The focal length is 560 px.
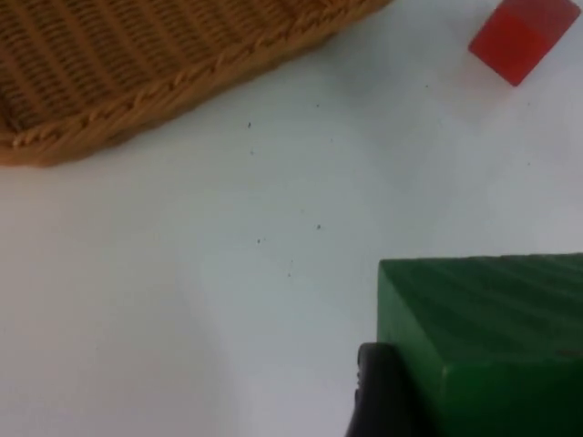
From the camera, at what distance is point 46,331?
11.88 inches

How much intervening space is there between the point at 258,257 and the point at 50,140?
0.436 feet

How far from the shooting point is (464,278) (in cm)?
11.8

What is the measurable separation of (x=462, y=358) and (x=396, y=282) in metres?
0.034

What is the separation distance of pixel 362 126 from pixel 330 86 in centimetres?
3.8

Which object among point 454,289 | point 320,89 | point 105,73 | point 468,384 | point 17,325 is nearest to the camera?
point 468,384

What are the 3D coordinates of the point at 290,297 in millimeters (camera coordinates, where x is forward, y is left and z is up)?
(337, 3, -41)

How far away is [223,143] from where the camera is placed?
366 millimetres

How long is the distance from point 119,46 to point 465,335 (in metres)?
0.332

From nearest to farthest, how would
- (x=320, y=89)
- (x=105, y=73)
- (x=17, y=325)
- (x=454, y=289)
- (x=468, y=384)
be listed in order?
1. (x=468, y=384)
2. (x=454, y=289)
3. (x=17, y=325)
4. (x=105, y=73)
5. (x=320, y=89)

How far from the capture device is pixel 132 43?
0.366m

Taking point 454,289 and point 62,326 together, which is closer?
point 454,289

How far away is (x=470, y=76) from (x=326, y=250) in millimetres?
190

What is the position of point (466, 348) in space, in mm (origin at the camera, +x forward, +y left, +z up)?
(91, -28, -19)

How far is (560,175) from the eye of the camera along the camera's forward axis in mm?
414

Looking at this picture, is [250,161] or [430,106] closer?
[250,161]

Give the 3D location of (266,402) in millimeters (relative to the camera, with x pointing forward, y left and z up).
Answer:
(311, 16, -97)

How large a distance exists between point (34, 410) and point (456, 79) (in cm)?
35.7

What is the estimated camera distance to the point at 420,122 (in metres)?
0.406

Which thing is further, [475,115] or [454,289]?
[475,115]

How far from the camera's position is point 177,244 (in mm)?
334

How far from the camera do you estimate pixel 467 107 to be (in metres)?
0.420

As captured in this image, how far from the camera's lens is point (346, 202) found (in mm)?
369
